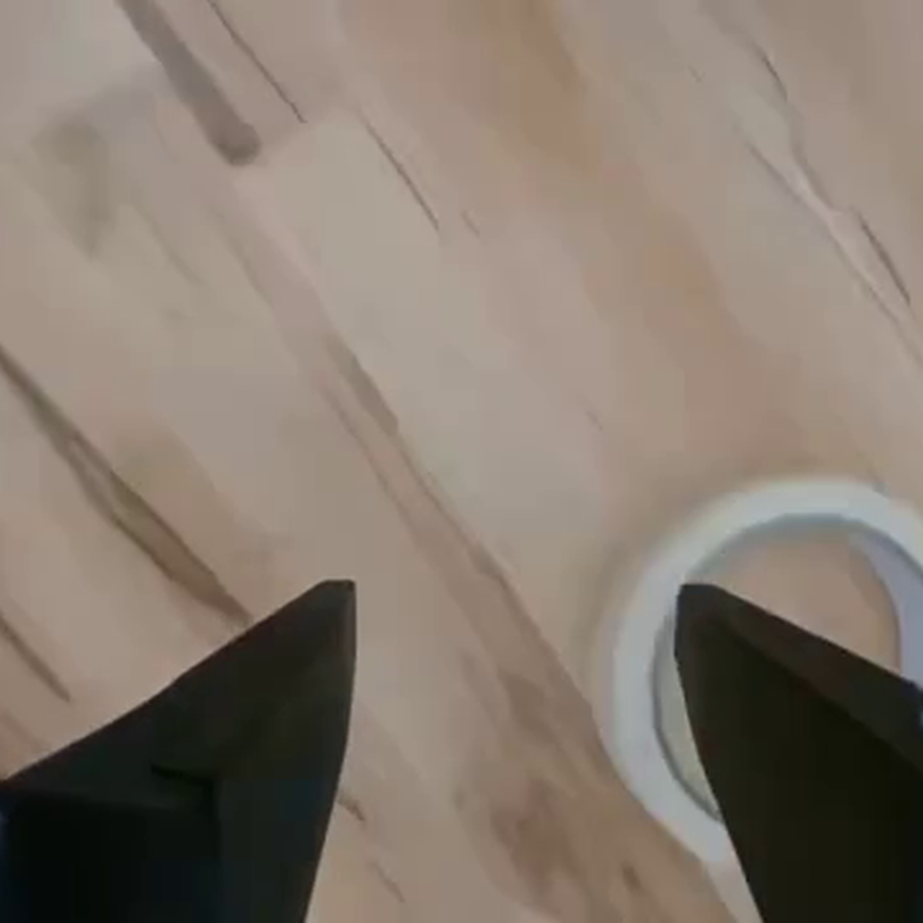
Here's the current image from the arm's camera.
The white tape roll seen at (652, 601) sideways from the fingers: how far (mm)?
39 mm to the right or so.
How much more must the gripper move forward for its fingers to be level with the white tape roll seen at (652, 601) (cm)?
It's 7.8 cm.
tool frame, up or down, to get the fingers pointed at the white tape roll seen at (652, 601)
You'd move down.
